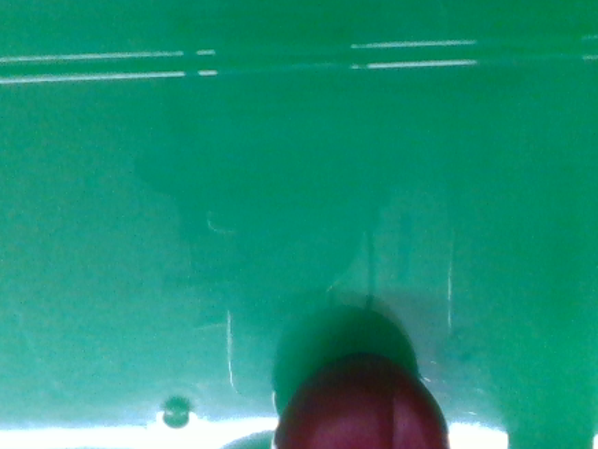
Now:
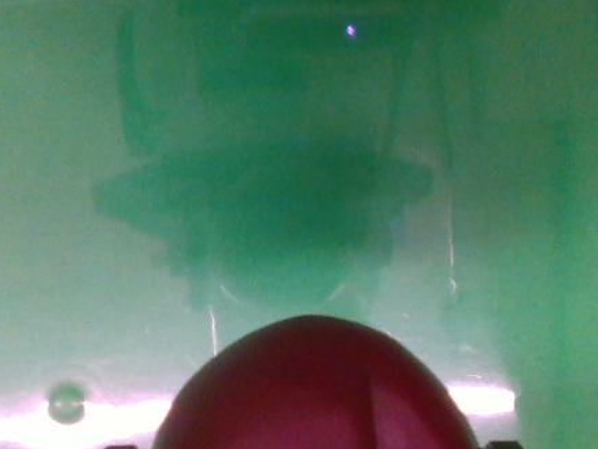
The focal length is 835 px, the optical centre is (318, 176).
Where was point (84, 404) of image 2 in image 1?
[189, 413]
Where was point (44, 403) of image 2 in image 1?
[161, 411]
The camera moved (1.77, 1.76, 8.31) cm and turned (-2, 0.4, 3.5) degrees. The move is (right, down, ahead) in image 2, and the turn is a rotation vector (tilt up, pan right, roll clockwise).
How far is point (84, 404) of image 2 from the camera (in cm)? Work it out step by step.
In image 1: (189, 413)
Lens distortion: small
Without the rotation = (189, 413) rotated by (2, -0.4, -3.5) degrees = (198, 390)
Parallax in x = 198 - 84 = 114 px
Pixels from centre = 198 - 318 = -120 px
Depth = (focal length · move right - pixels from centre · move ahead) / parallax = (835 · 1.77 - (-120) · 8.31) / 114 = (1477.95 - (-997.2)) / 114 = 2475.15 / 114 = 21.7 cm
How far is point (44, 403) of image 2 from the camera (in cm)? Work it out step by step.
In image 1: (161, 411)
Lens distortion: small
Without the rotation = (161, 411) rotated by (2, -0.4, -3.5) degrees = (170, 389)
Parallax in x = 170 - 44 = 126 px
Pixels from centre = 170 - 318 = -148 px
Depth = (focal length · move right - pixels from centre · move ahead) / parallax = (835 · 1.77 - (-148) · 8.31) / 126 = (1477.95 - (-1229.88)) / 126 = 2707.83 / 126 = 21.5 cm
